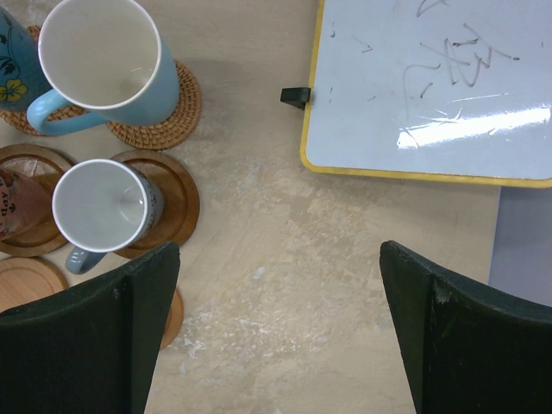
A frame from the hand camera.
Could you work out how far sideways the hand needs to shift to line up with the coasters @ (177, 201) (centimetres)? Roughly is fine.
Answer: Around 10 centimetres to the left.
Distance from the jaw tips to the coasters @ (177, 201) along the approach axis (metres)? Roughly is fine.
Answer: About 0.14 metres along the axis.
